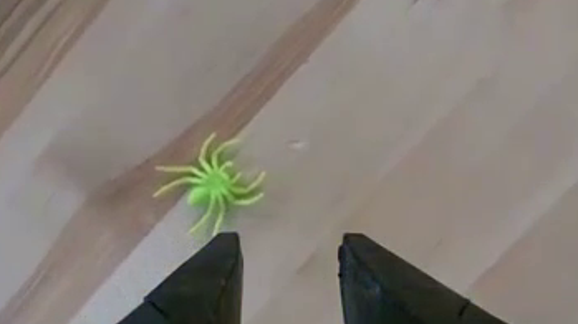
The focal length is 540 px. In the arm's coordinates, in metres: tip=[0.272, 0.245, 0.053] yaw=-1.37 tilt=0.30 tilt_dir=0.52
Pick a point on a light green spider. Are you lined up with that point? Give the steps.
Light green spider: at (216, 190)
Going straight down, the gripper lands at: (298, 214)
Error right in the picture ~ -0.025 m
Error up in the picture ~ 0.007 m
Picture right, in the arm's axes = (cos(yaw), sin(yaw)) = (cos(-1.37), sin(-1.37)) = (0.199, -0.980)
Picture up, in the arm's axes = (-sin(yaw), cos(yaw)) = (0.980, 0.199)
Move = error right * picture right + error up * picture up = -0.025 * (0.199, -0.980) + 0.007 * (0.980, 0.199) = (0.002, 0.026) m
Target = tip + move = (0.272, 0.245) + (0.002, 0.026) = (0.274, 0.271) m
Distance to move = sqrt(0.002**2 + 0.026**2) = 0.026 m
Lined up (within 0.02 m)? 0.026 >= 0.02, so no
